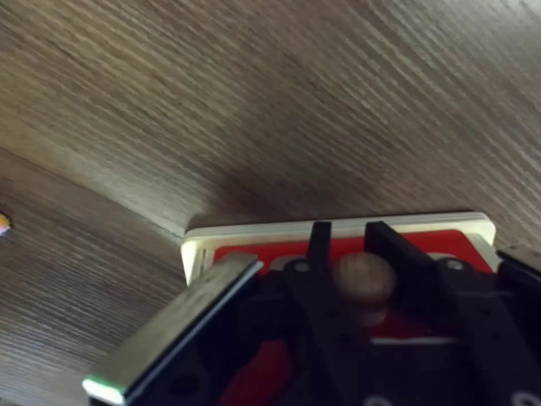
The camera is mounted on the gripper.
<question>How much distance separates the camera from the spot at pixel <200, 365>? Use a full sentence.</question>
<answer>In this image, the depth of the spot at pixel <200, 365> is roughly 88 mm.</answer>
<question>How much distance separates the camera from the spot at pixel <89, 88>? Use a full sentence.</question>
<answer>In this image, the depth of the spot at pixel <89, 88> is roughly 171 mm.</answer>
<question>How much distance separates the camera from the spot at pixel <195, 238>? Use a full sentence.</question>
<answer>In this image, the depth of the spot at pixel <195, 238> is roughly 198 mm.</answer>
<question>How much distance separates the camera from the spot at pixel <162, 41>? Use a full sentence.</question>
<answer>In this image, the depth of the spot at pixel <162, 41> is roughly 162 mm.</answer>
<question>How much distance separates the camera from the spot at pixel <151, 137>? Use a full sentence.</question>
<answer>In this image, the depth of the spot at pixel <151, 137> is roughly 181 mm.</answer>
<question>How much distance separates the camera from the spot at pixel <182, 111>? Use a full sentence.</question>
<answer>In this image, the depth of the spot at pixel <182, 111> is roughly 176 mm.</answer>
